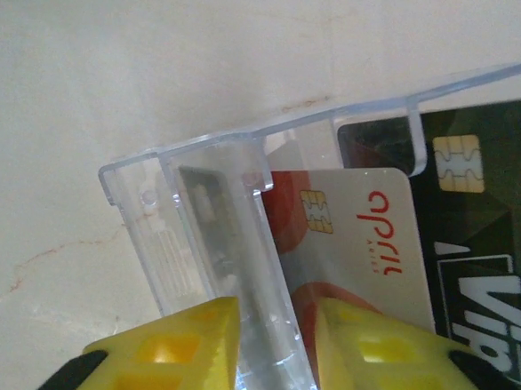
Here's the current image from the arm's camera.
If the white credit card @ x=364, y=233 is pushed straight away from the black card @ x=498, y=242, which way does the white credit card @ x=364, y=233 slide in the image, left or right? Answer: Left.
If paper is unrolled rightward across the image from beyond both, which of the black card @ x=498, y=242 or the white credit card @ x=364, y=233 vanishes under it second? Answer: The black card.
